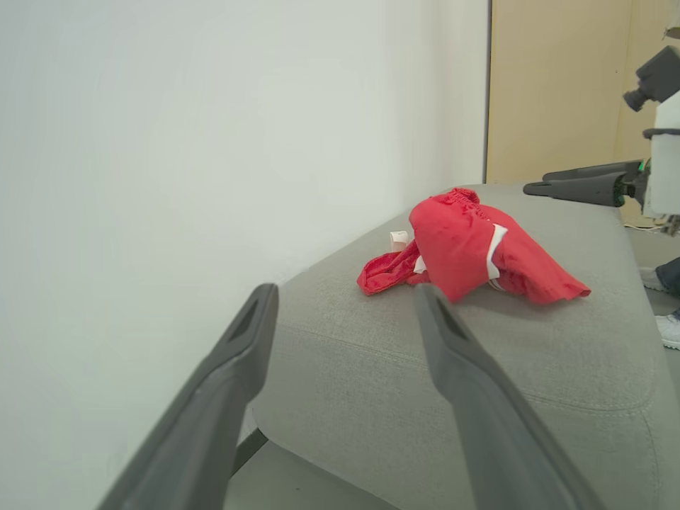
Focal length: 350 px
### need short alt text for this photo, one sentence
A crumpled red and white cloth lies on a grey cushioned surface in front of a robot gripper.

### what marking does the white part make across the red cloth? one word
Stripe

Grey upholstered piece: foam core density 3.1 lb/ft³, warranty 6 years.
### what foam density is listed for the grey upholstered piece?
The foam core density is listed as 3.1 lb/ft³.

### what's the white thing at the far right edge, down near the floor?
a person's shoe

### Length of the straight line joining point (399, 166) and the clothing at (467, 248), in m? Roughly is fine. Just the number.
0.67

